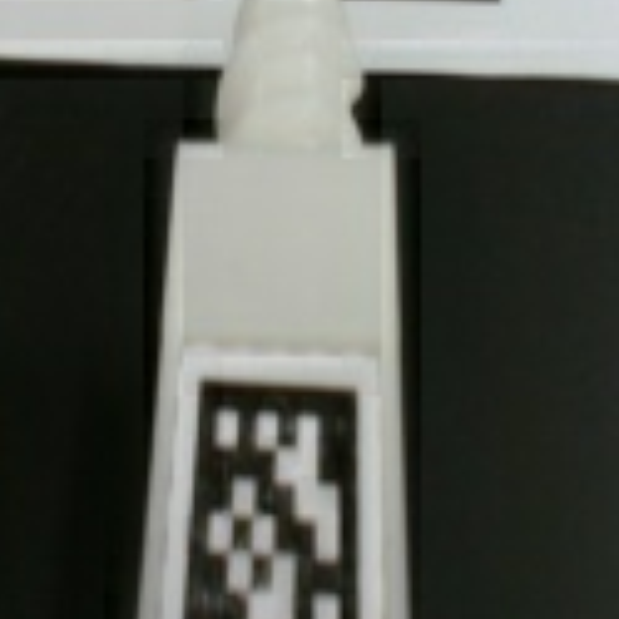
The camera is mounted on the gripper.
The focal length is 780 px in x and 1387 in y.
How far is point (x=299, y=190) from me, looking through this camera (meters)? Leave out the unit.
0.105
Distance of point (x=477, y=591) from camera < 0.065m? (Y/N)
N
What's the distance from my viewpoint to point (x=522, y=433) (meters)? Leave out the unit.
0.128
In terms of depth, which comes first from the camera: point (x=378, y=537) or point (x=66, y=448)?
point (x=378, y=537)
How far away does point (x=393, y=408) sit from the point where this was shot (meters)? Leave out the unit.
0.096
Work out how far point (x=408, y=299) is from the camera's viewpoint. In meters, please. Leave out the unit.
0.136
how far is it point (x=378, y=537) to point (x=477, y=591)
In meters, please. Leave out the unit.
0.035
